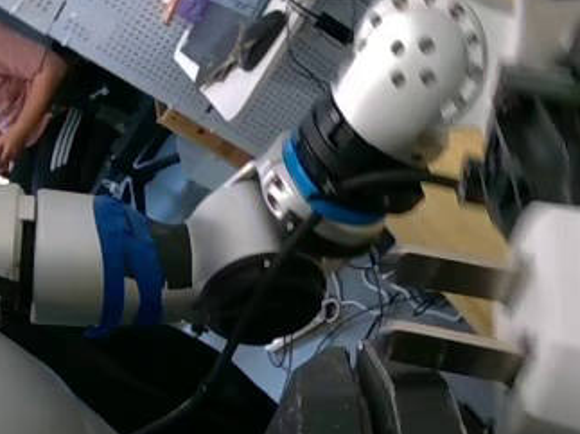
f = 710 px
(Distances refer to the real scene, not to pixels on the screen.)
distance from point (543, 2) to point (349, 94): 11.4 centimeters
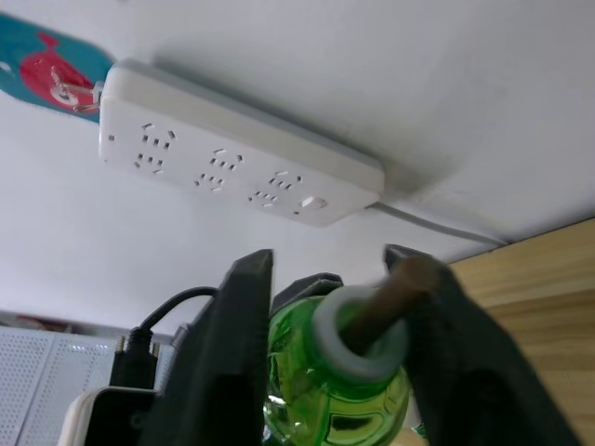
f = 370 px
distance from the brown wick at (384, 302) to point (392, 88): 17.4 centimeters
